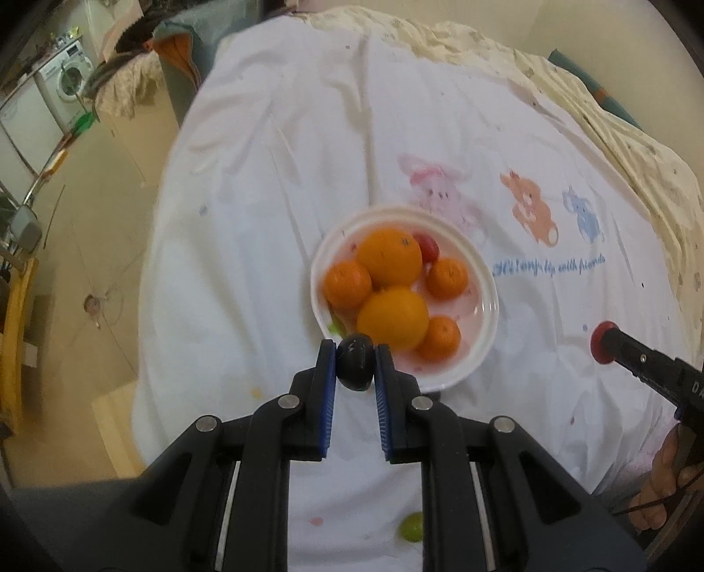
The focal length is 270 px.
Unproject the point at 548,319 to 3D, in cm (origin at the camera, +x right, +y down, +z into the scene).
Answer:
(24.5, 4.6, 27.5)

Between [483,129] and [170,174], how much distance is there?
0.520m

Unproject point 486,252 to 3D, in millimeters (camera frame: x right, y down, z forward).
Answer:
(167, -37, 310)

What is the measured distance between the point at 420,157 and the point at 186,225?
0.319 metres

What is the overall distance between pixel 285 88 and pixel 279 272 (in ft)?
1.142

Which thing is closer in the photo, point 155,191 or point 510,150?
point 510,150

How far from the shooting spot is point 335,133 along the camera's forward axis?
0.339 metres

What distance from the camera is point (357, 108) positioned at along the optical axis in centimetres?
35.6

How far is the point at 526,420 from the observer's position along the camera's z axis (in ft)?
0.735

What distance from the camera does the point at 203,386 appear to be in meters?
0.189

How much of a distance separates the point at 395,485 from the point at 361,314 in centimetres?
16.1

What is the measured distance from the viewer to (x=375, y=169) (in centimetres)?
31.7

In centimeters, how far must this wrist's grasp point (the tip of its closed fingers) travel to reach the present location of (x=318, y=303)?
11.0

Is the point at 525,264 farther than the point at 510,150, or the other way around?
the point at 510,150

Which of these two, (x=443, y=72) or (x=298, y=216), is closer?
(x=298, y=216)

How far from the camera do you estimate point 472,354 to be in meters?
0.243

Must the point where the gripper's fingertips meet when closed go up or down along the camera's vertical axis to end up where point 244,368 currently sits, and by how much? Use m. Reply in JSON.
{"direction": "down", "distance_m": 0.036}

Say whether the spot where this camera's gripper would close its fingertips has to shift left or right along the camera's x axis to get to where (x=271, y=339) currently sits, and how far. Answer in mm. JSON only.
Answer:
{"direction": "left", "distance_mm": 69}

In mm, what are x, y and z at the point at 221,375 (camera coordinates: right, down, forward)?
(-108, 77, 196)

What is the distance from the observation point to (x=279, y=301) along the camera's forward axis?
238mm

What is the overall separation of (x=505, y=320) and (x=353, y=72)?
19.38 inches

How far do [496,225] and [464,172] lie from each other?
9.6 centimetres

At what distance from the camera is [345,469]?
0.192 meters

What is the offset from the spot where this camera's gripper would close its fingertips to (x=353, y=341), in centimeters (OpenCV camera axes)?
(0.0, -0.9, -1.5)

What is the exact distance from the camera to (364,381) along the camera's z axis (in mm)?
108

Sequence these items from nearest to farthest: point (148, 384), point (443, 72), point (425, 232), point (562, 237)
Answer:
point (148, 384) → point (425, 232) → point (562, 237) → point (443, 72)

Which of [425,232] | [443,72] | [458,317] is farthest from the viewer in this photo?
[443,72]
